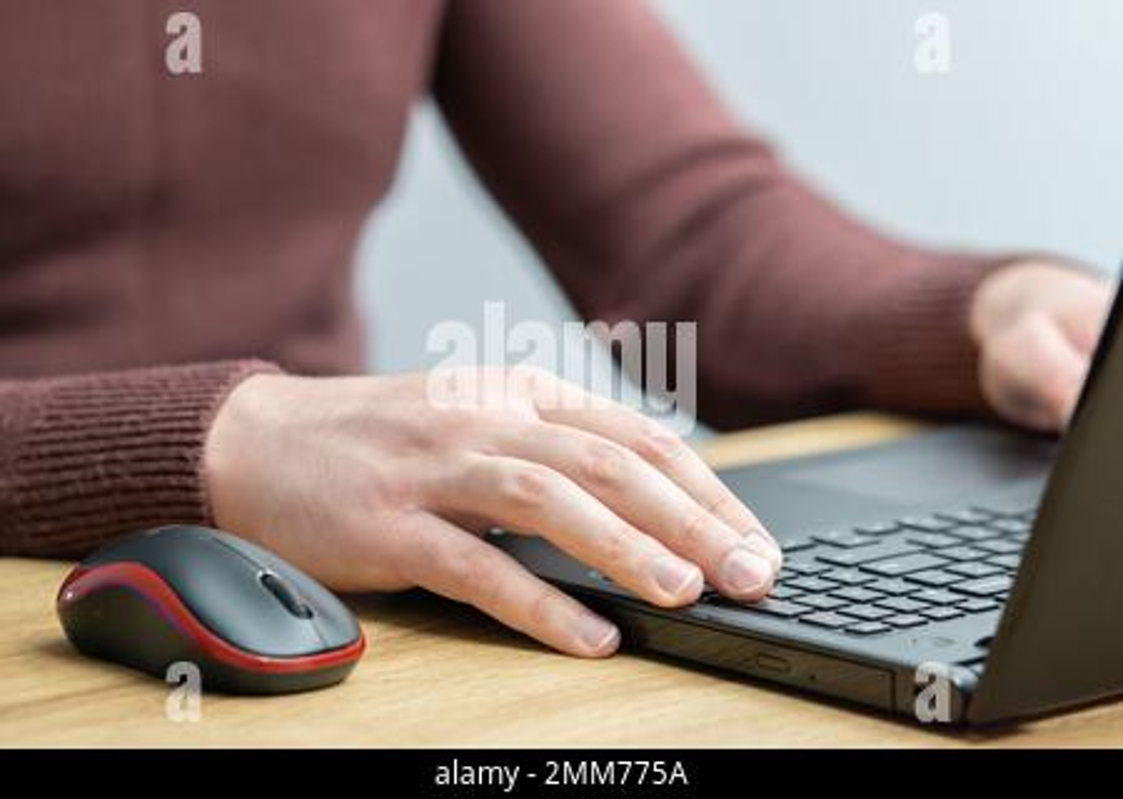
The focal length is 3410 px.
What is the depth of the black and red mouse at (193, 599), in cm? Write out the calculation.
Opposite edges: (70, 571), (364, 649)
Actual span ≈ 7.9 cm
Apparent span = √((364 − 70)² + (649 − 571)²) = 304 px
Distance from the camera = focal length × actual span / apparent span = 3410 × 7.9 / 304 = 88.6 cm
